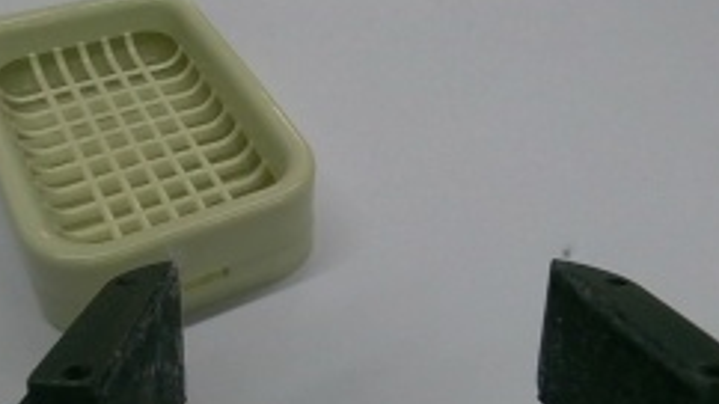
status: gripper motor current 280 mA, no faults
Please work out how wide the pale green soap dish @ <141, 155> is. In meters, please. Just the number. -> 0.082
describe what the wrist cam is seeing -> A pale green soap dish with a slatted insert sits at the upper left on a plain light surface, with two dark gripper fingers at the bottom of the frame.
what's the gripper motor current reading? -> The gripper motor current is 280 mA.
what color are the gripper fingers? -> Black or very dark grey
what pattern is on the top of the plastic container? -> It has an open grid of crisscrossing bars.
